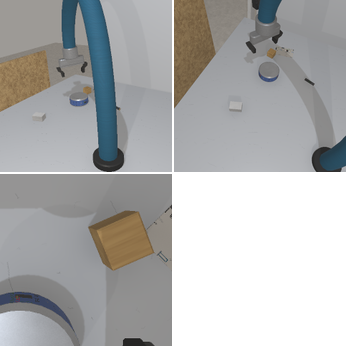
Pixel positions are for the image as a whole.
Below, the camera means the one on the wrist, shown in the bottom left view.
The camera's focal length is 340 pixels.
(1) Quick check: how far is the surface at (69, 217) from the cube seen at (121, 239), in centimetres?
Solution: about 4.4 cm
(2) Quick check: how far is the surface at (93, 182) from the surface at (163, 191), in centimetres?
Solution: about 5.2 cm
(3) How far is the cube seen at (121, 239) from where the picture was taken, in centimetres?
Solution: about 22.3 cm
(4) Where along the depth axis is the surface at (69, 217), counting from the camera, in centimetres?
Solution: about 24.3 cm
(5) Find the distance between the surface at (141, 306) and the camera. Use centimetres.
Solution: about 26.6 cm
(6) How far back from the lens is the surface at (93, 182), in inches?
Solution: about 9.5 in
